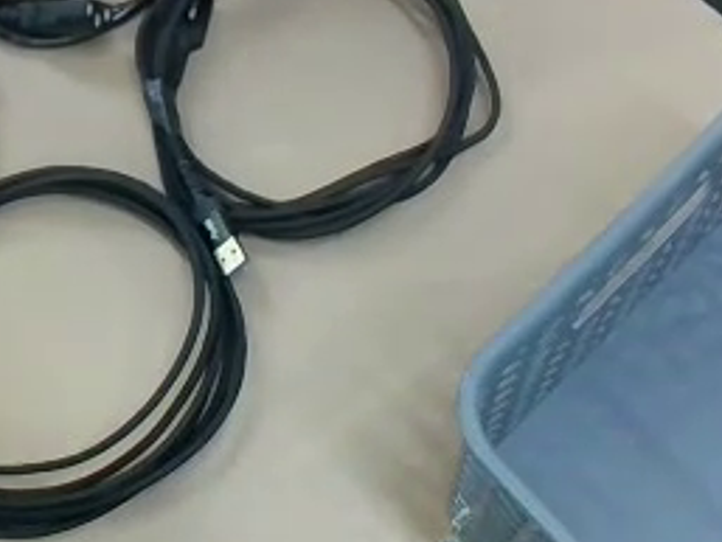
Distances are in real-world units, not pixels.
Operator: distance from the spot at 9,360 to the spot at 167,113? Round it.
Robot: Around 13 centimetres
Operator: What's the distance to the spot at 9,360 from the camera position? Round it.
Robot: Around 42 centimetres
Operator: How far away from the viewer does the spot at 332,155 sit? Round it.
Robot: Around 46 centimetres
